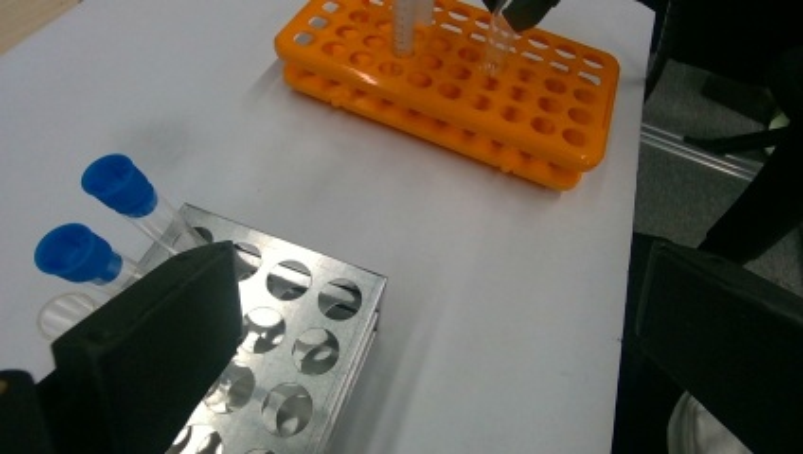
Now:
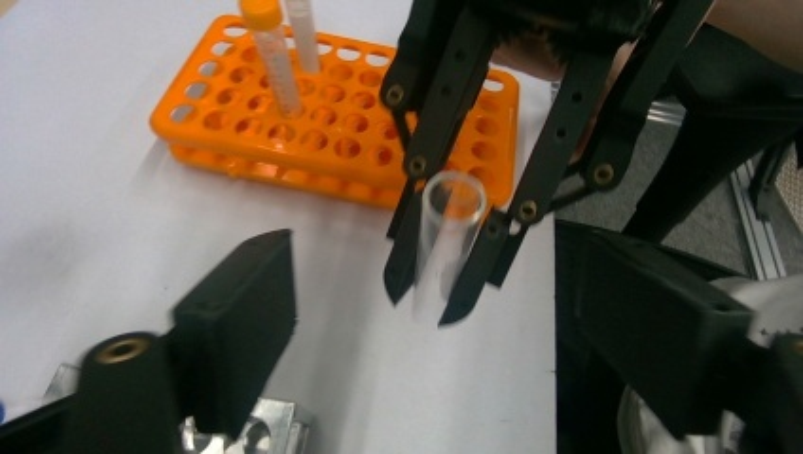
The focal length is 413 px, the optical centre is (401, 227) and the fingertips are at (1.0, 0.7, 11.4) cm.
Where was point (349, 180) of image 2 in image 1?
[445, 120]
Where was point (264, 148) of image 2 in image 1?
[374, 79]
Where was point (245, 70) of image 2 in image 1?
[363, 13]
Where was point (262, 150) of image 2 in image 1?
[372, 80]
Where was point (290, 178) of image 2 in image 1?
[388, 114]
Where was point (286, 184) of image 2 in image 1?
[383, 120]
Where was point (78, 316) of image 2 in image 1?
[180, 198]
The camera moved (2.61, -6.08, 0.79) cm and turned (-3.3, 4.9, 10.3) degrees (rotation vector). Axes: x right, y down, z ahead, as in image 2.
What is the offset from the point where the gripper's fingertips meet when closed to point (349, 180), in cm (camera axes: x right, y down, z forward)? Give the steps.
In image 1: (445, 120)
Lens distortion: small
Corrected for the turn = (445, 120) rotated by (3.3, -4.9, -10.3) degrees = (388, 92)
Parallax in y = 92 - 180 = -88 px
Pixels from centre = 92 - 227 = -135 px
Depth = (focal length * move down - pixels from centre * move ahead) / parallax = (413 * (-6.08) - (-135) * 0.79) / (-88) = (-2511.04 - (-106.65)) / (-88) = -2404.39 / (-88) = 27.3 cm
Right of the camera = (x - centre x) * depth / focal length = (349 - 401) * 27.3 / 413 = -3.4 cm
Down from the camera = (y - centre y) * depth / focal length = (180 - 227) * 27.3 / 413 = -3.1 cm
Offset = (right, down, depth) - fingertips = (-3.4, -3.1, 27.3) - (1.0, 0.7, 11.4) = (-4.4, -3.8, 15.9) cm
Between the fingers? no
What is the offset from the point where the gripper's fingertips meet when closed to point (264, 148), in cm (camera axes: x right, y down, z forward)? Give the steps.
In image 1: (374, 79)
Lens distortion: small
Corrected for the turn = (374, 79) rotated by (3.3, -4.9, -10.3) degrees = (308, 60)
Parallax in y = 60 - 148 = -88 px
Pixels from centre = 60 - 227 = -167 px
Depth = (focal length * move down - pixels from centre * move ahead) / parallax = (413 * (-6.08) - (-167) * 0.79) / (-88) = (-2511.04 - (-131.93)) / (-88) = -2379.11 / (-88) = 27.0 cm
Right of the camera = (x - centre x) * depth / focal length = (264 - 401) * 27.0 / 413 = -9.0 cm
Down from the camera = (y - centre y) * depth / focal length = (148 - 227) * 27.0 / 413 = -5.2 cm
Offset = (right, down, depth) - fingertips = (-9.0, -5.2, 27.0) - (1.0, 0.7, 11.4) = (-10.0, -5.9, 15.6) cm
Between the fingers? no
